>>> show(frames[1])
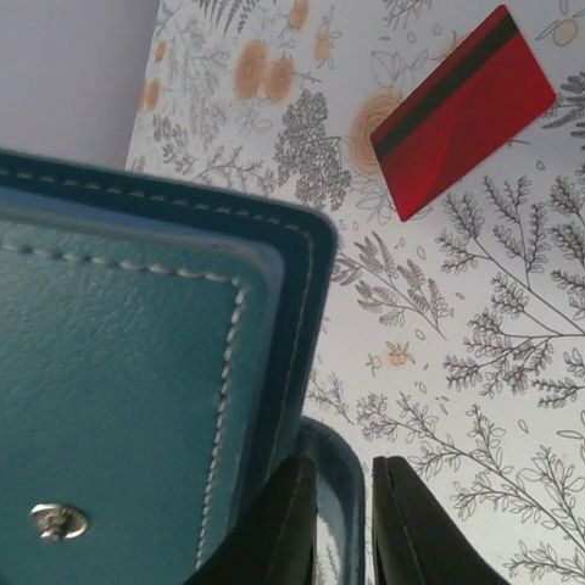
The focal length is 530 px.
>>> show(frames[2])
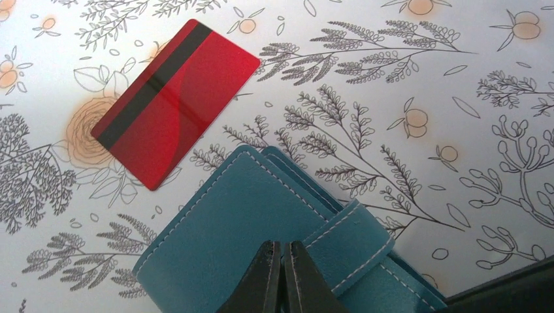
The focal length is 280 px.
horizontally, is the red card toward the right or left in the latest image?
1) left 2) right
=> 1)
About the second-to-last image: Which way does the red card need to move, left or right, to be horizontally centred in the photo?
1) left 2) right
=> 1)
